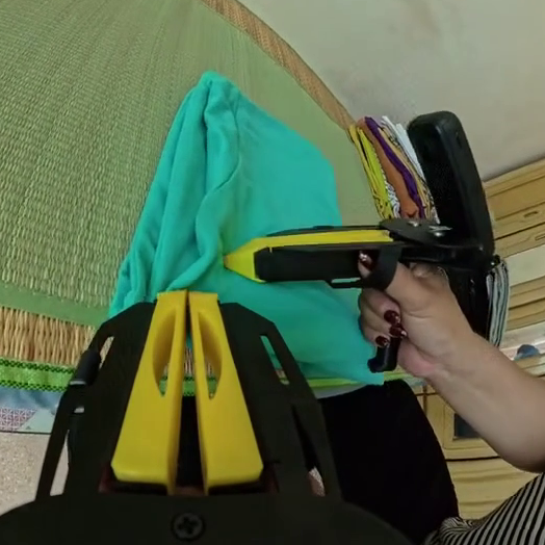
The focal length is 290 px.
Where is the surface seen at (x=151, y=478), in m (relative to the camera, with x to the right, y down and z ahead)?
(-0.025, 0.047, 0.051)

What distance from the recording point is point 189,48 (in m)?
0.40

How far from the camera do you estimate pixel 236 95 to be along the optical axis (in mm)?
359

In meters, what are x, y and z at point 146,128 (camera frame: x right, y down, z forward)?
(-0.123, -0.157, 0.270)

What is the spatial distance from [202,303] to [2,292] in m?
0.13

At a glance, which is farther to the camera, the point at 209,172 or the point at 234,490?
the point at 209,172

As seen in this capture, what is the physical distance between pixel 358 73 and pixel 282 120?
77.6 cm

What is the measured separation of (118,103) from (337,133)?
2.582 feet

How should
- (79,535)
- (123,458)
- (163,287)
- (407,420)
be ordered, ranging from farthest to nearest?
1. (407,420)
2. (163,287)
3. (123,458)
4. (79,535)

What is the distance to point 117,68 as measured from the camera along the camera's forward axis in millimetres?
265

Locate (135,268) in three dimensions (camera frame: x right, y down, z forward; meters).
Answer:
(-0.092, -0.004, 0.183)

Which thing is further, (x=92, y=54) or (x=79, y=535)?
(x=92, y=54)

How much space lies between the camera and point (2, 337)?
0.12 m

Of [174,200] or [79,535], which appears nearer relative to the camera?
[79,535]

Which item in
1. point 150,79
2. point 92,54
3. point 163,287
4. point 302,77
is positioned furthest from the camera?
point 302,77

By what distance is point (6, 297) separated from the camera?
0.410ft

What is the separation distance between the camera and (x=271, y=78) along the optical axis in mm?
622

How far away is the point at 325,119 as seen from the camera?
0.85m

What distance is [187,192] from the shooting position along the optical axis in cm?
24.1

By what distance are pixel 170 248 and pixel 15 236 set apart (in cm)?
11.1

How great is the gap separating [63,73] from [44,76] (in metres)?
0.02

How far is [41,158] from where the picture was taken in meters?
0.17

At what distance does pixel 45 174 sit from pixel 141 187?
0.09 meters
